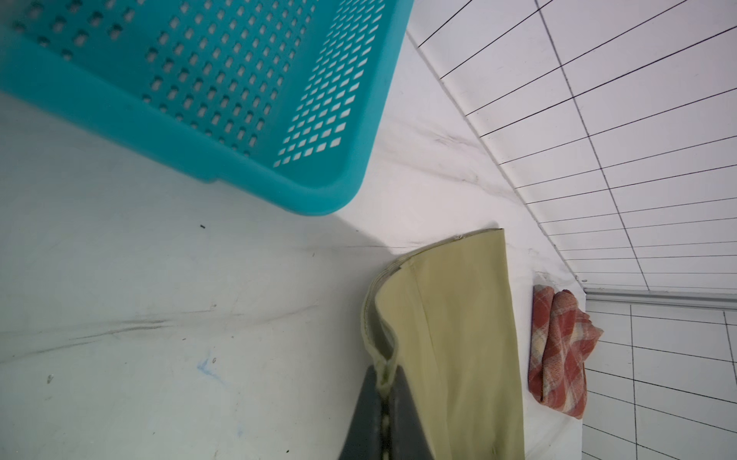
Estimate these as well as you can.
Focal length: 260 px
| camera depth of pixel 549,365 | 48 cm |
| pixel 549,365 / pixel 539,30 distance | 50 cm |
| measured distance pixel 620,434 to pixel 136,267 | 100 cm |
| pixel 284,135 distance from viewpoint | 21 cm |
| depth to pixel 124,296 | 15 cm |
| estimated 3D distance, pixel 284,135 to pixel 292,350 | 17 cm |
